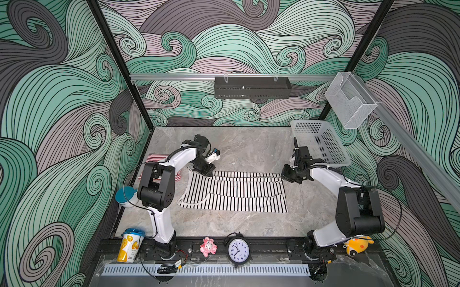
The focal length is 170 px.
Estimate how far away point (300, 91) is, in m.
1.07
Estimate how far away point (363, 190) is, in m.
0.48
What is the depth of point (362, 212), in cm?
46.7
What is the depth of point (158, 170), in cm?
54.6
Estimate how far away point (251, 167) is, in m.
1.03
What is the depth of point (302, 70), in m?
0.96
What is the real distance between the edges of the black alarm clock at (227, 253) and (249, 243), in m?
0.10
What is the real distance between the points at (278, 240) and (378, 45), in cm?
97.9
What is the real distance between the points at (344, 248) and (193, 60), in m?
1.12
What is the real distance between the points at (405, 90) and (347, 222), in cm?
58.3
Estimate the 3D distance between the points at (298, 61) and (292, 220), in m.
0.81
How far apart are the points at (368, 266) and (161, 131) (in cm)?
128.8
